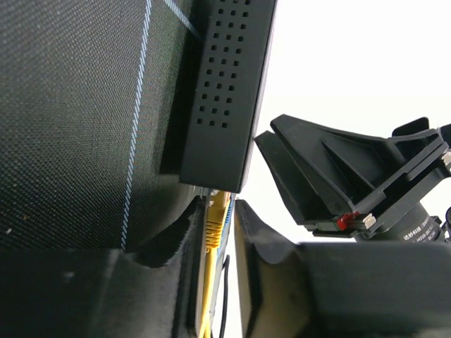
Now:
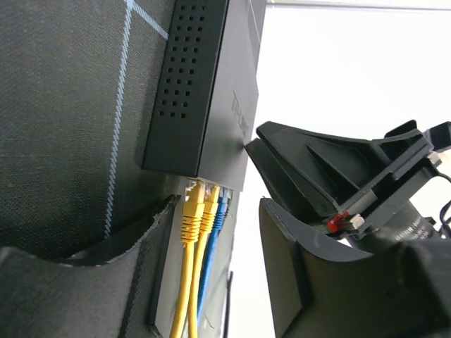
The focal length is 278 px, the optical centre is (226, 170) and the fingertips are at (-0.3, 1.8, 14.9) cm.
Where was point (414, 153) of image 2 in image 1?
[429, 154]
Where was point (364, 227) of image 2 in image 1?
[375, 227]
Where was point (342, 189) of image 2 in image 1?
[357, 187]
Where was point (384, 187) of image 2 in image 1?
[398, 187]
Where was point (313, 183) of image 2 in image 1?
[327, 180]
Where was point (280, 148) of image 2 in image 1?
[295, 143]
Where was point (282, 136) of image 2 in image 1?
[297, 131]
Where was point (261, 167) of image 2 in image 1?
[270, 161]
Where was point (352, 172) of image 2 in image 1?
[366, 170]
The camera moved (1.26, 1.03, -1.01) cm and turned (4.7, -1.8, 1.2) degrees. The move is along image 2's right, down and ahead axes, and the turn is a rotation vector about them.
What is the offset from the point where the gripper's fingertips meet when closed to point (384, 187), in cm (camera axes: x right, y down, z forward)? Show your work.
Match in image 1: (398, 187)
Lens distortion: small
Without the rotation = (398, 187) rotated by (-4.7, 1.8, -1.2) degrees = (412, 207)
Parallax in x = 412 - 384 = 28 px
Pixels from centre = 412 - 226 = 186 px
Depth = (focal length × move right - pixels from centre × move ahead) / parallax = (278 × 1.26 - 186 × (-1.01)) / 28 = (350.28 - (-187.86)) / 28 = 538.14 / 28 = 19.2 cm
Right of the camera ≈ 11.1 cm
Down from the camera ≈ 1.2 cm
From the fingertips = (right, down, depth) - fingertips = (11.1, 1.2, 19.2) - (-0.3, 1.8, 14.9) = (11.4, -0.6, 4.3) cm
Would closing now pinch that exact spot? no
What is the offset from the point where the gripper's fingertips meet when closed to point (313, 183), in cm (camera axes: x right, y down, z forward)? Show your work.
Match in image 1: (327, 180)
Lens distortion: small
Without the rotation = (327, 180) rotated by (-4.7, 1.8, -1.2) degrees = (338, 201)
Parallax in x = 338 - 313 = 25 px
Pixels from centre = 338 - 226 = 112 px
Depth = (focal length × move right - pixels from centre × move ahead) / parallax = (278 × 1.26 - 112 × (-1.01)) / 25 = (350.28 - (-113.12)) / 25 = 463.4 / 25 = 18.5 cm
Right of the camera = (x - centre x) × depth / focal length = (313 - 226) × 18.5 / 278 = 5.8 cm
Down from the camera = (y - centre y) × depth / focal length = (183 - 170) × 18.5 / 278 = 0.9 cm
From the fingertips = (right, down, depth) - fingertips = (5.8, 0.9, 18.5) - (-0.3, 1.8, 14.9) = (6.1, -0.9, 3.6) cm
Would closing now pinch that exact spot? no
